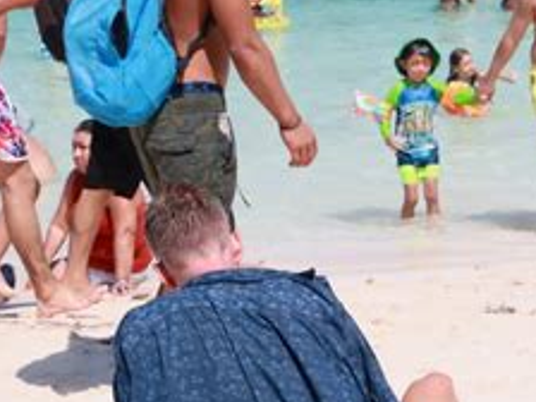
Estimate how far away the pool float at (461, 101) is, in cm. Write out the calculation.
Endpoints: (440, 105), (487, 105)
Actual size ≈ 30.8 cm
Apparent size = 487 - 440 = 47 px
Focal length ≈ 1930 px
Distance = focal length · actual size / apparent size = 1930 · 30.8 / 47 = 1264.8 cm
